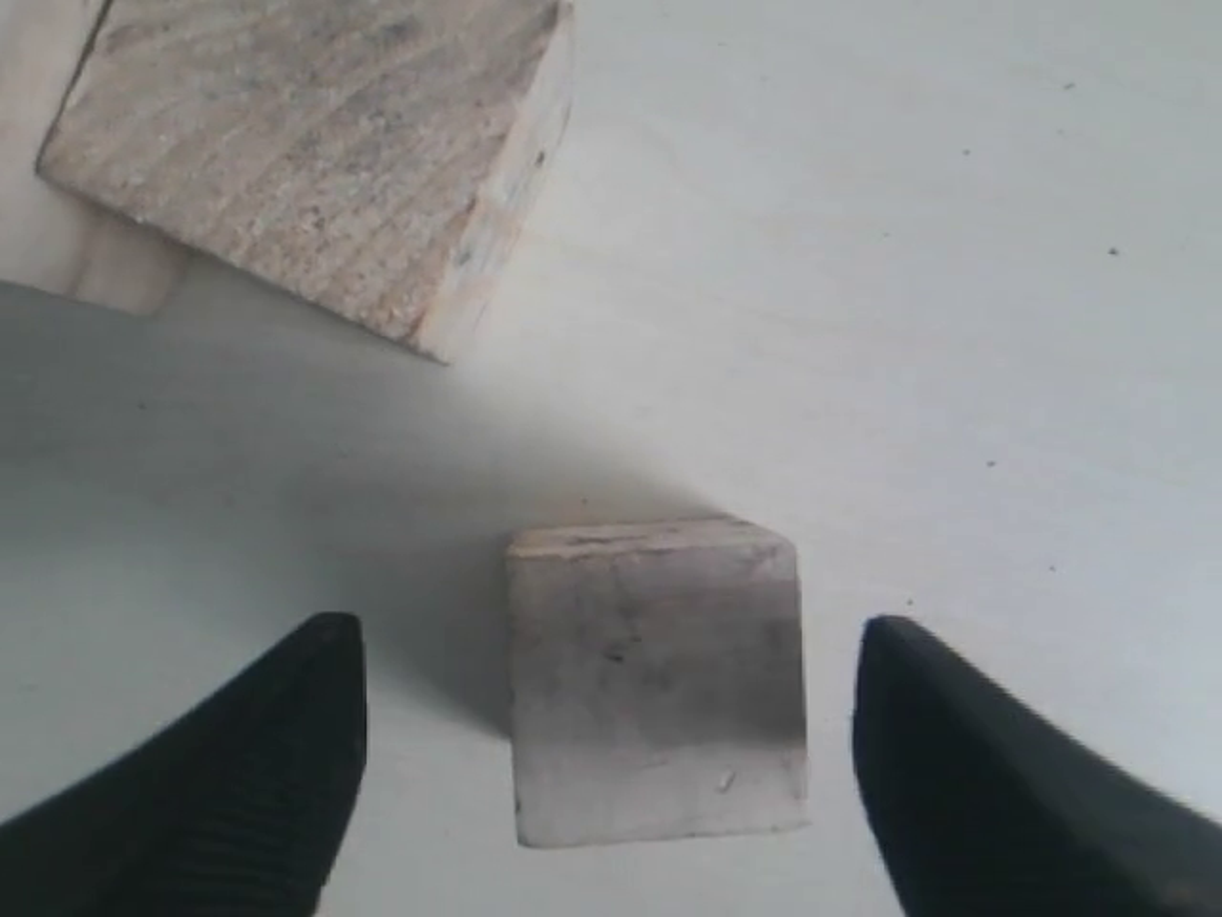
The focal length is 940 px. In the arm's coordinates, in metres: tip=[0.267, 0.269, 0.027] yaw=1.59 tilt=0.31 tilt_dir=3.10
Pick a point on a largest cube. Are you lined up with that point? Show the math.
Largest cube: at (659, 698)
Spot straight below the gripper: (603, 672)
Error right in the picture ≈ 0.007 m
Error up in the picture ≈ -0.001 m
Picture right, in the arm's axes = (cos(yaw), sin(yaw)) = (cos(1.59), sin(1.59)) = (-0.019, 1.000)
Picture up, in the arm's axes = (-sin(yaw), cos(yaw)) = (-1.000, -0.019)
Move = error right × picture right + error up × picture up = 0.007 × (-0.019, 1.000) + (-0.001) × (-1.000, -0.019) = (0.001, 0.007) m
Goal = tip + move = (0.267, 0.269) + (0.001, 0.007) = (0.268, 0.276) m
Distance to move = √(0.001² + 0.007²) = 0.007 m
Lined up (within 0.02 m)? 0.007 < 0.02, so yes
